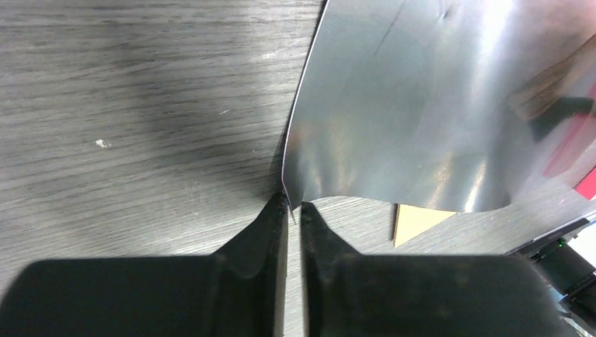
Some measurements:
In three-dimensional space, how far apart are the spot at pixel x=294, y=22 and the spot at pixel x=574, y=253 in cm? 60.8 centimeters
How much distance separates the camera from the spot at pixel x=365, y=6 in cm? 10.2 centimeters
From where the camera is, is the spot at pixel x=2, y=99 the more distant one compared to the spot at pixel x=574, y=253? (Y/N) N
Could you estimate how far the spot at pixel x=275, y=114 is from the camera in cm? 11.7 centimeters
